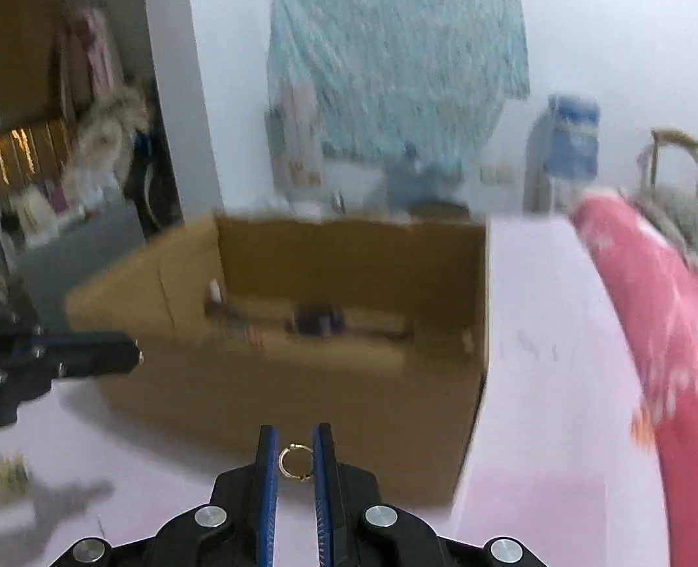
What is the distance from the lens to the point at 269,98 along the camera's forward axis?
1.98 metres

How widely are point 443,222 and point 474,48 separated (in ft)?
5.67

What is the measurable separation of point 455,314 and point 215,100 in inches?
65.11

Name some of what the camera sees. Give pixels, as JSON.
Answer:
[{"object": "tiny ring", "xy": [295, 462]}]

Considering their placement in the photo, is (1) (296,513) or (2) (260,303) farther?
(2) (260,303)

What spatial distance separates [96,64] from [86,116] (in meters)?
0.35

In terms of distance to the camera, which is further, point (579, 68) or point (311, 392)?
point (579, 68)

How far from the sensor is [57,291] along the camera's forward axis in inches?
49.50

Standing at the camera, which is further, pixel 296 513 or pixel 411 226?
pixel 411 226

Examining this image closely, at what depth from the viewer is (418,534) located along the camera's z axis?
6.5 cm

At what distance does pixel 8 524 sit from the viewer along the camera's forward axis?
0.567ft

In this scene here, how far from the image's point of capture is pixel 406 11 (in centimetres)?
161.4

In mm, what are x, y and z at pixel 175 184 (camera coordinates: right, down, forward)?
(-907, -555, 1981)

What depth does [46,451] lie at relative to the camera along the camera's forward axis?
24.3 cm

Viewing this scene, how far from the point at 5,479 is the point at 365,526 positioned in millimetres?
335

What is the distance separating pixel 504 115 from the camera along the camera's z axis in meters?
1.72

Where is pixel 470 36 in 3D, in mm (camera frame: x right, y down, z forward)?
(596, -1180, 1582)

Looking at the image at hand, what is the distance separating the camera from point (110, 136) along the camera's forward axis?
167.0 cm
